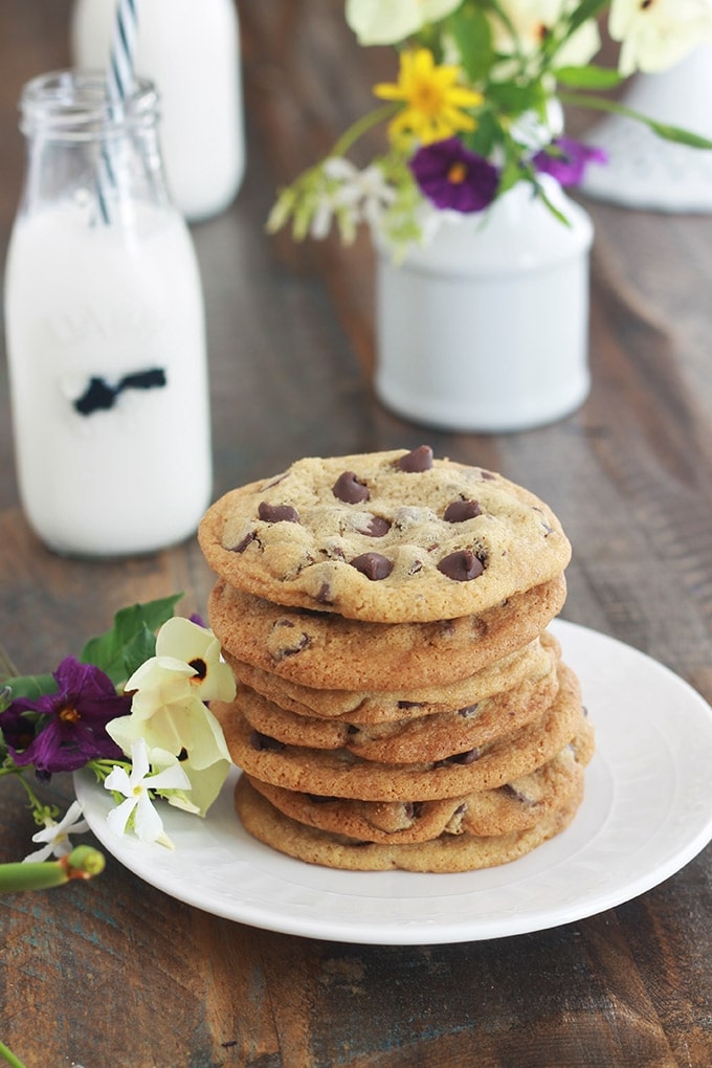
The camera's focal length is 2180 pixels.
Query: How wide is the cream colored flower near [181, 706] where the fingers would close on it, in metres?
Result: 0.032 m.
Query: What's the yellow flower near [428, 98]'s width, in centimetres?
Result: 3.4 cm.
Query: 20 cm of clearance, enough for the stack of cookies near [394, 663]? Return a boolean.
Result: True
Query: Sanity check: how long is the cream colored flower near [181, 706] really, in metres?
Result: 0.050 m.
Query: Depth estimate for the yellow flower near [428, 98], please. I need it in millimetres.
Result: 761 mm.
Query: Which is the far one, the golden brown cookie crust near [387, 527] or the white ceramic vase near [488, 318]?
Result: The white ceramic vase.
